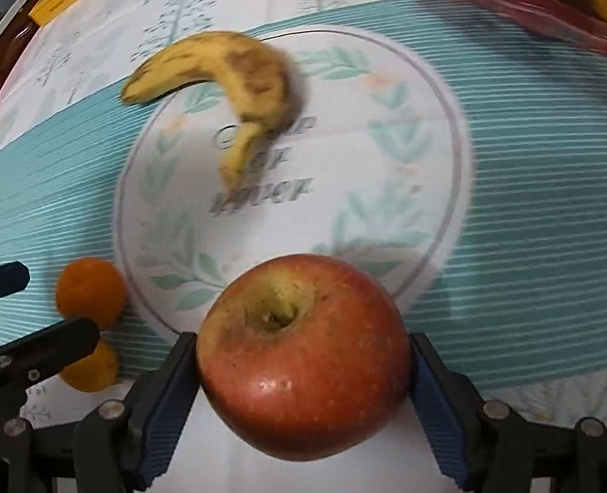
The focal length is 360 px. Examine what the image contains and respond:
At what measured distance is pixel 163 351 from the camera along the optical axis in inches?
6.39

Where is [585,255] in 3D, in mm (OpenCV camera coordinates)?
(118, 4, 116)

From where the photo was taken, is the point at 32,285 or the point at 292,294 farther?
the point at 32,285

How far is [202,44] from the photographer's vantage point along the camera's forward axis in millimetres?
182

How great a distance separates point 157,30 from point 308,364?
0.322 m

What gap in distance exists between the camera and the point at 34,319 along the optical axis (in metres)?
0.203

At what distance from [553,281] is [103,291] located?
0.661ft

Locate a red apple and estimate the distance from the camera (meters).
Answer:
(301, 356), 0.085 meters

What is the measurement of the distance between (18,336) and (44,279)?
0.055 metres

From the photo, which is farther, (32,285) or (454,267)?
(32,285)

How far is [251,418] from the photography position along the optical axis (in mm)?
85

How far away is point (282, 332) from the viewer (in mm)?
91

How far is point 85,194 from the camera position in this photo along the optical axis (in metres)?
0.220

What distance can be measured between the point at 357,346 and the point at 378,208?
0.079 m

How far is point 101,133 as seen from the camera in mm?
237

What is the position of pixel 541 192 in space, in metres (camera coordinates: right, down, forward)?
(0.104, -0.023, 0.130)

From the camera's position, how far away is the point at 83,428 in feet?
0.211
